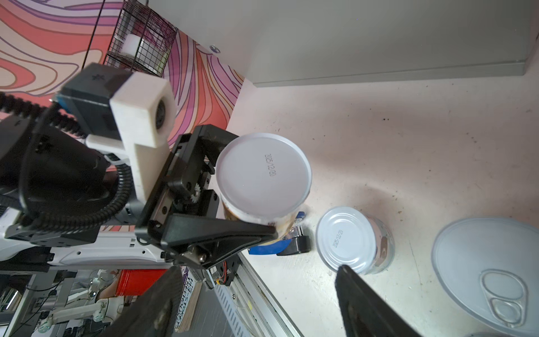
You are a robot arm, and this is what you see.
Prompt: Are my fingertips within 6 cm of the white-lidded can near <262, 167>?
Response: no

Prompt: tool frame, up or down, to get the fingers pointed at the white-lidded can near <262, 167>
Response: up

